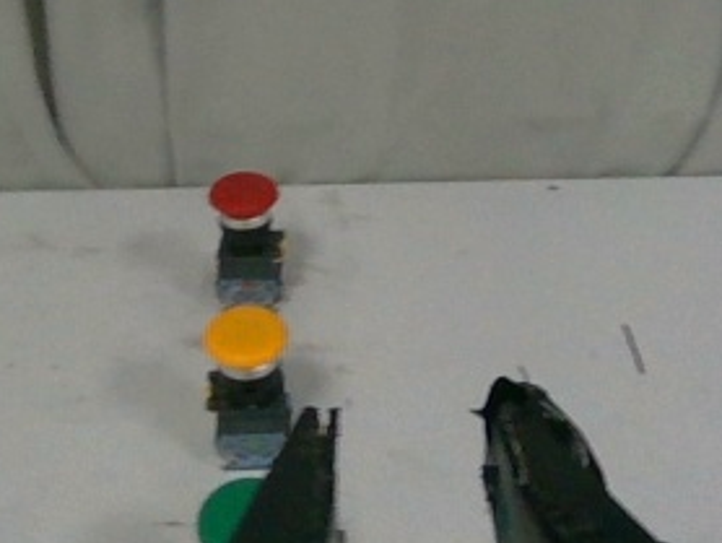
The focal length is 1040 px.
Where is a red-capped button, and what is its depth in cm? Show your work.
Location: (245, 193)
Edge pixels: (209, 196), (276, 196)
Apparent span = 276 - 209 = 67 px
Actual span: about 3.6 cm
Depth = focal length * actual span / apparent span = 1040 * 3.6 / 67 = 55.9 cm
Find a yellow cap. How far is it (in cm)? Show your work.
Location: (245, 336)
Edge pixels: (203, 337), (286, 337)
Apparent span = 286 - 203 = 83 px
Actual span: about 3.7 cm
Depth = focal length * actual span / apparent span = 1040 * 3.7 / 83 = 46.4 cm
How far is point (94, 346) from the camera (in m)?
0.572
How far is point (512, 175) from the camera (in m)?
0.682
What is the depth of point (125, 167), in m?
0.684
